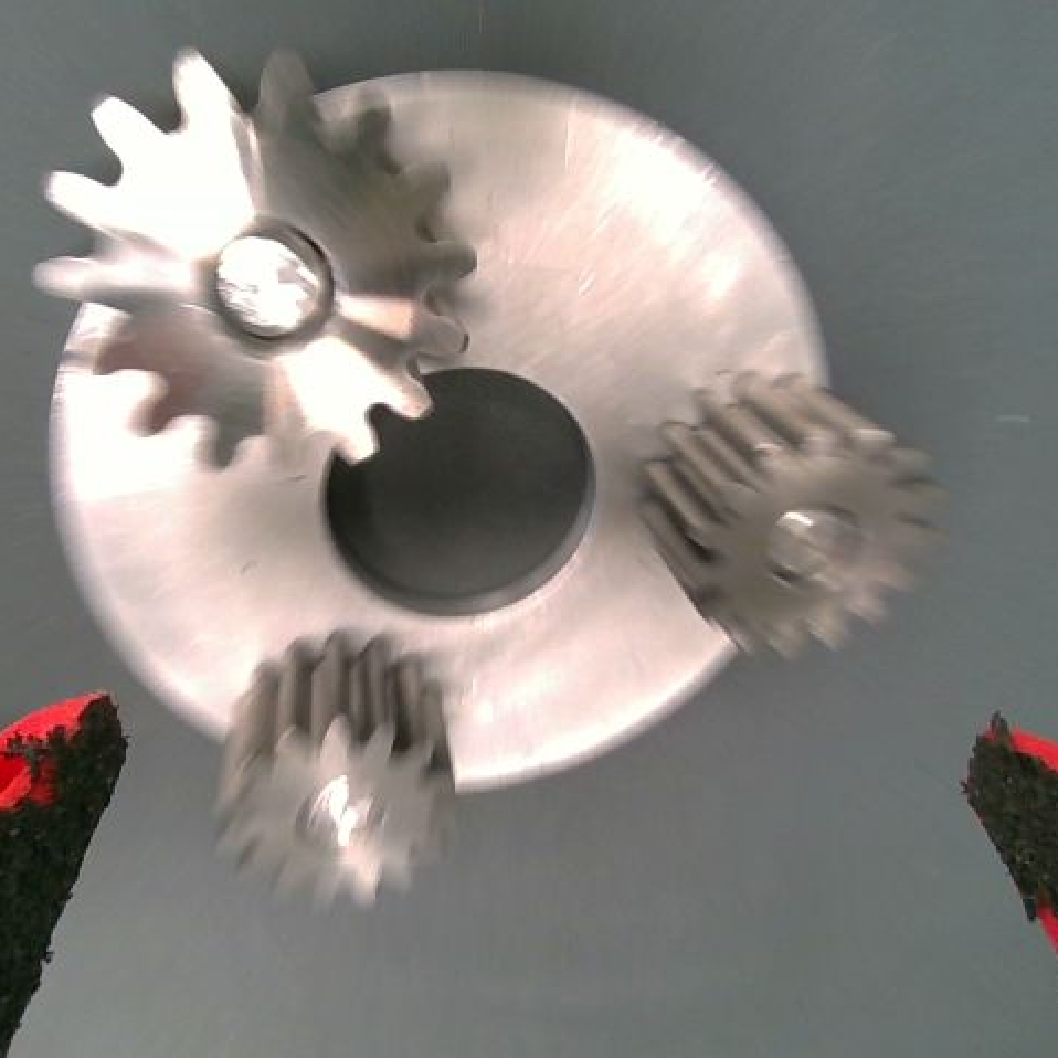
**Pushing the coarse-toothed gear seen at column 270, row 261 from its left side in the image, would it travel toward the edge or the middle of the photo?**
the middle

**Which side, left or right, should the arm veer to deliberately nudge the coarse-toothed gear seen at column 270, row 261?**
left

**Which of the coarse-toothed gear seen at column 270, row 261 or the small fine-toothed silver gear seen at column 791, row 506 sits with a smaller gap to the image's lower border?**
the small fine-toothed silver gear

